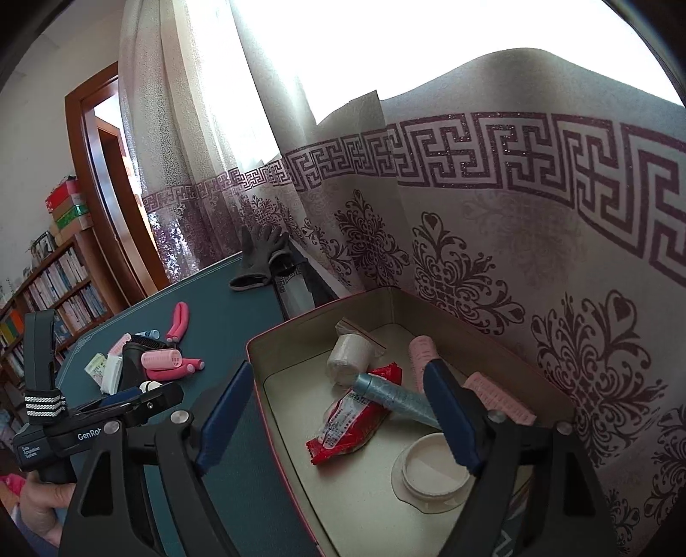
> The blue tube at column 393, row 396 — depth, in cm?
18.9
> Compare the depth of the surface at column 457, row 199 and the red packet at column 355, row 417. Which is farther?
red packet at column 355, row 417
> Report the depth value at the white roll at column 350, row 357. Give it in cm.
23.7
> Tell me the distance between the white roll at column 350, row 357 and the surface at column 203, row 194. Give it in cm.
64.3
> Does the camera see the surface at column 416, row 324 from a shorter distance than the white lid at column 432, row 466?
nope
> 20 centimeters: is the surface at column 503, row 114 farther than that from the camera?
nope
